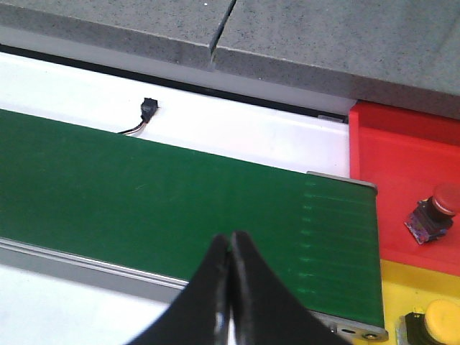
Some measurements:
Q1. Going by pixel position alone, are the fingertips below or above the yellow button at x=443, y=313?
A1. Above.

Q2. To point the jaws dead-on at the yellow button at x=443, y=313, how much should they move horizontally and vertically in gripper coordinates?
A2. Right by 179 mm, down by 155 mm.

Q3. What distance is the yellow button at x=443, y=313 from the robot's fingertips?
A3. 277 mm.

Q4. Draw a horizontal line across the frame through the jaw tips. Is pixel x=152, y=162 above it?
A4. Yes.

